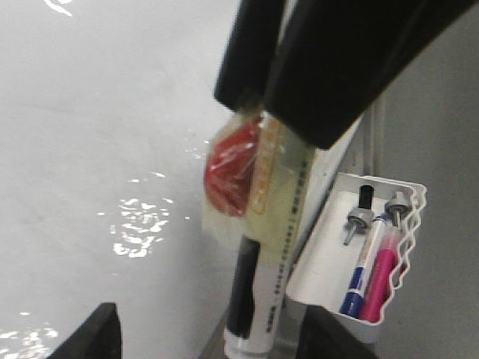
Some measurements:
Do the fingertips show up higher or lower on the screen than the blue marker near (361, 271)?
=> lower
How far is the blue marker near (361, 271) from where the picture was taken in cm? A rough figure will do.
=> roughly 45cm
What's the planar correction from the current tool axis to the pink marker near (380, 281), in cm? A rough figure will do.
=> right by 16cm, then down by 15cm
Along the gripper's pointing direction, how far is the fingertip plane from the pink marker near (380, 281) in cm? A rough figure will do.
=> roughly 28cm
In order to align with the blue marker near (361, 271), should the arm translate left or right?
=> right
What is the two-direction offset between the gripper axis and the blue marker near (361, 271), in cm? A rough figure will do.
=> right by 15cm, then down by 15cm
